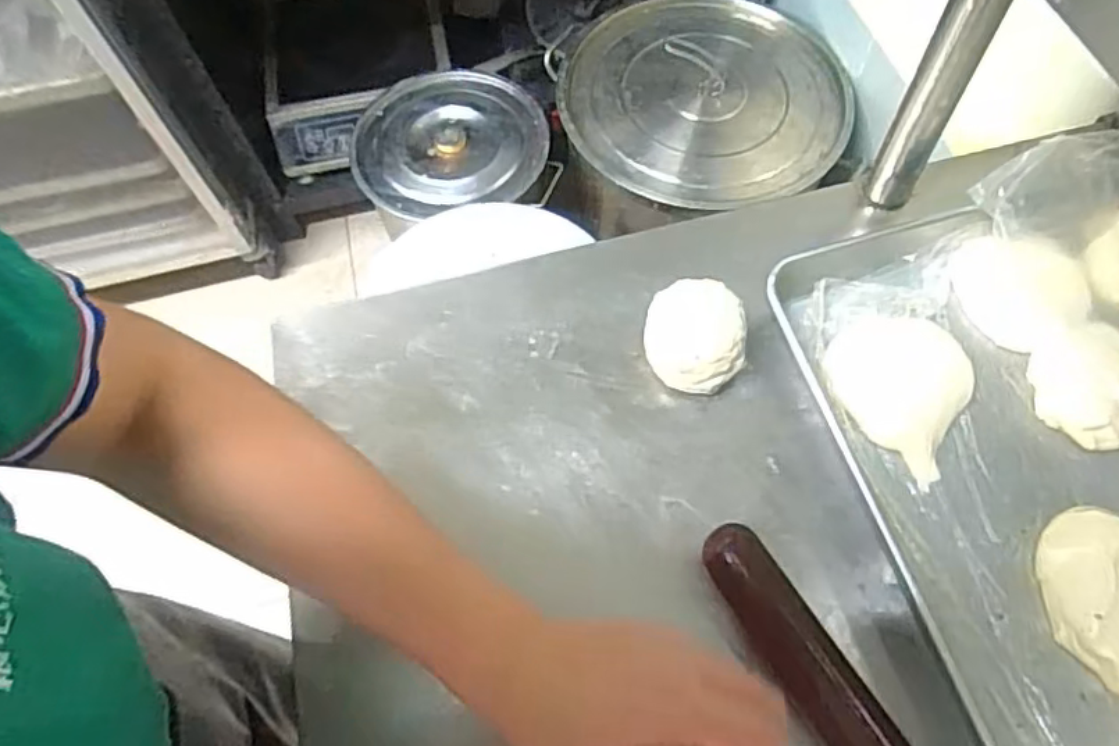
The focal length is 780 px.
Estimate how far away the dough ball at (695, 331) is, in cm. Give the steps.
Opposite edges: (694, 278), (694, 396)
Actual size: about 8.7 cm
Size in pixels = 396 - 278 = 118 px
Depth = focal length * actual size / size in pixels = 780 * 8.7 / 118 = 57.5 cm
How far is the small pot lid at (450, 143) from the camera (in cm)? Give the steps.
Opposite edges: (350, 154), (549, 154)
Actual size: about 33.3 cm
Size in pixels = 549 - 350 = 199 px
Depth = focal length * actual size / size in pixels = 780 * 33.3 / 199 = 130.5 cm
